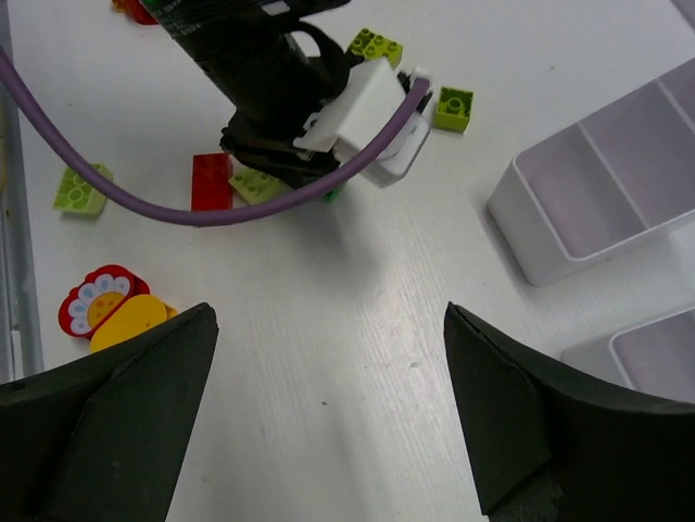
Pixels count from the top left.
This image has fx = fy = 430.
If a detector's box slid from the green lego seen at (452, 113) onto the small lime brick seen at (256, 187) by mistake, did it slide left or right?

Left.

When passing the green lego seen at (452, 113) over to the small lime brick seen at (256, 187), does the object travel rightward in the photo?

No.

